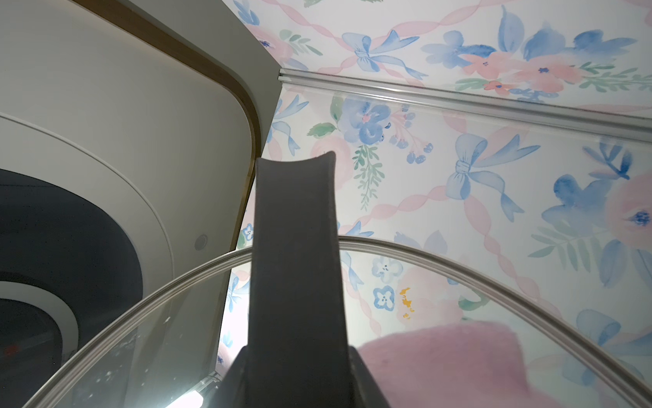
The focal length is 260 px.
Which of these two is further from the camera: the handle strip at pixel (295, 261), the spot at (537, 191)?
spot at (537, 191)
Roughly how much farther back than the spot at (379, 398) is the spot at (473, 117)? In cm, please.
57.4
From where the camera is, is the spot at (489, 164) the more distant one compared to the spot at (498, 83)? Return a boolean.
true
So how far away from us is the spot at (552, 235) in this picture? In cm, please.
58.8
